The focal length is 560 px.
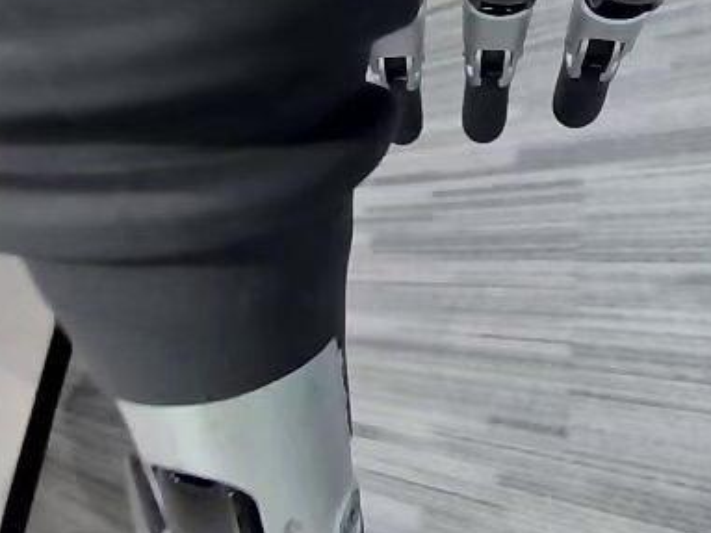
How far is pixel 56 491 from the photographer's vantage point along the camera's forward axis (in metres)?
1.182

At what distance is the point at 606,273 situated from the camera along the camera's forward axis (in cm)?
60.8

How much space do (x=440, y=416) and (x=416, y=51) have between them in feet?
2.099

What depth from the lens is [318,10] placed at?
43mm

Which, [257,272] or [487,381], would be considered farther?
[487,381]

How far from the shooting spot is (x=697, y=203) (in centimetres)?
55.9

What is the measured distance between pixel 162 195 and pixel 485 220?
71.2 centimetres

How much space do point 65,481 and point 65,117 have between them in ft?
4.323

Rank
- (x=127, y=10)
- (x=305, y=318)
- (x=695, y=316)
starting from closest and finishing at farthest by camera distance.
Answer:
(x=127, y=10)
(x=305, y=318)
(x=695, y=316)

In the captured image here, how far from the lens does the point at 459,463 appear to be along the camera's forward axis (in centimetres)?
67.0

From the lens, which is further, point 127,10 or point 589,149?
point 589,149

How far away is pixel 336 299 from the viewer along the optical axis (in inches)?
2.53

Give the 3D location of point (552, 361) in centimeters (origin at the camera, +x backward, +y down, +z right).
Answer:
(-62.5, 10.8, 22.4)

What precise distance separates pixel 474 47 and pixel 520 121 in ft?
2.123

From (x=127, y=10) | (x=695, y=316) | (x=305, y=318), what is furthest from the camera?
(x=695, y=316)

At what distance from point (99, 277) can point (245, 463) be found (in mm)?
26

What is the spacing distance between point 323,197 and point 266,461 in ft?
0.105

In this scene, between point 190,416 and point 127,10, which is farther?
point 190,416

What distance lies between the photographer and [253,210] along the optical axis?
0.050 m

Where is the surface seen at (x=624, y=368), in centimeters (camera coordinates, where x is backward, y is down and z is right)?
(-57.2, 10.8, 28.5)

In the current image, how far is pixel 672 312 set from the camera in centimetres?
55.2

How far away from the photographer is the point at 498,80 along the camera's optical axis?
164 mm

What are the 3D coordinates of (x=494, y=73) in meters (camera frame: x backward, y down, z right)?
(-0.158, -0.057, 0.041)
